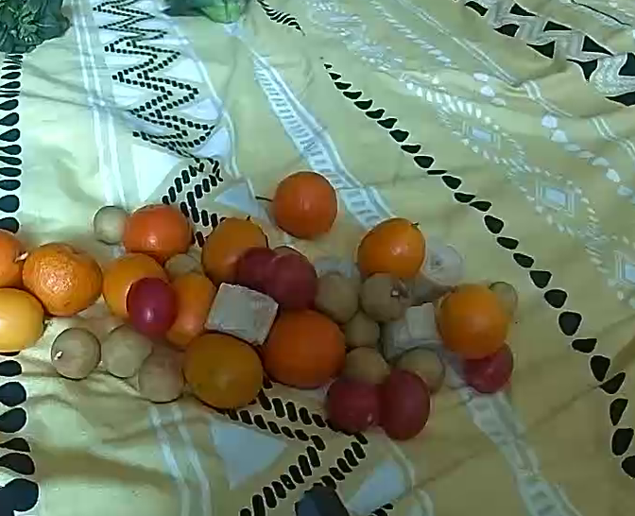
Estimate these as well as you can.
Measured in 3D, the distance from the spot at pixel (84, 477) to the yellow patterned bedspread @ (495, 115) is 50 centimetres.
Behind the spot at pixel (346, 350), at a greater camera distance, sits the yellow patterned bedspread @ (495, 115), by 26 centimetres.
From the spot at pixel (2, 446) to the spot at pixel (197, 318) it is 11 centimetres.
Ranking the spot at pixel (527, 506) and the spot at pixel (42, 473) by depth, the farther comes out as the spot at pixel (527, 506).
